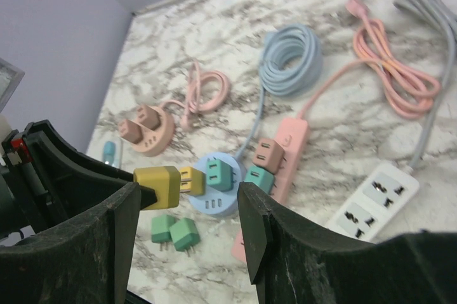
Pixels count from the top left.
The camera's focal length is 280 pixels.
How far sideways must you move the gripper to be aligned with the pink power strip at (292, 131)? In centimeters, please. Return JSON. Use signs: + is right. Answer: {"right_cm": 14.6}
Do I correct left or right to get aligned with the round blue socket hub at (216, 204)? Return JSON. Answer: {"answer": "right"}
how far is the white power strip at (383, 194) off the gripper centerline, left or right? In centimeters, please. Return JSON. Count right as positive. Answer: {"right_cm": 22.4}
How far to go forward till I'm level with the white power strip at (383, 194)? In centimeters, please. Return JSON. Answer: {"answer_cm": 8.7}
